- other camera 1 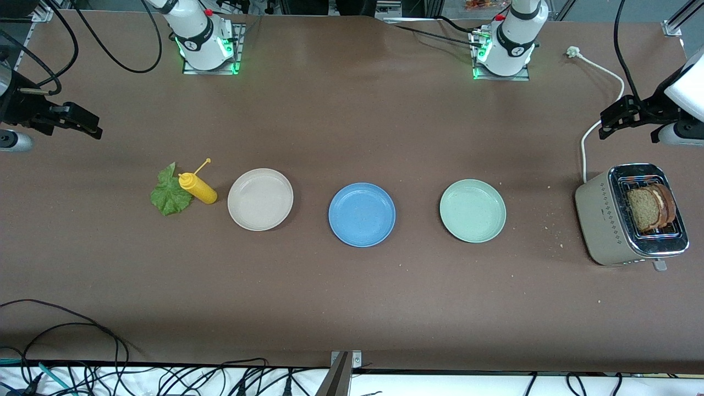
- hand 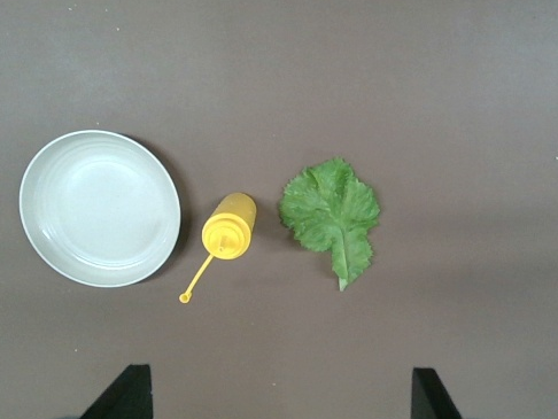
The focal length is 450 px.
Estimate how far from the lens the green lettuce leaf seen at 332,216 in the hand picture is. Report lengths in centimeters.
About 54 cm.
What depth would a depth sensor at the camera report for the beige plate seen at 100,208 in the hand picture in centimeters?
About 59 cm.
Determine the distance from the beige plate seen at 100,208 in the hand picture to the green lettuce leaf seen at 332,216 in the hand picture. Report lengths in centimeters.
About 30 cm.
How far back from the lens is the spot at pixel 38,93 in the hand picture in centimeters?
About 57 cm.
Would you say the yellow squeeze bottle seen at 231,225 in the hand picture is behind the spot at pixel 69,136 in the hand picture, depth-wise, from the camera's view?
No.
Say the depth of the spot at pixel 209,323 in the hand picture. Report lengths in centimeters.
About 61 cm.
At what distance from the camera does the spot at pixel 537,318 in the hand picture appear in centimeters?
About 58 cm.
